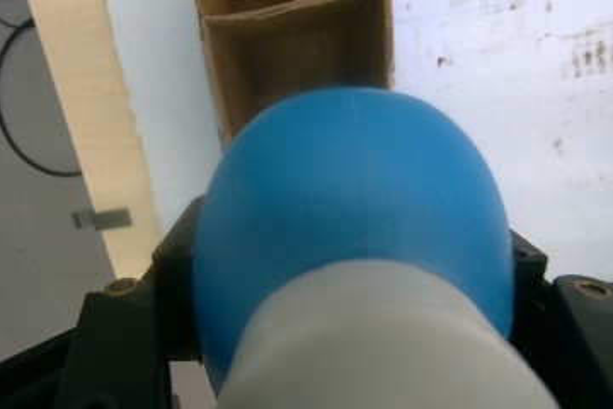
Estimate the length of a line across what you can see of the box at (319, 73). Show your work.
Physical span ≈ 9.7 cm
Endpoints: (208, 73), (389, 73)
Span in the image = 389 − 208 = 181 px
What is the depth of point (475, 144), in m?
0.360
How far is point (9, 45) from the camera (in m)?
0.970
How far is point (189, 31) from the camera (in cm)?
34.9
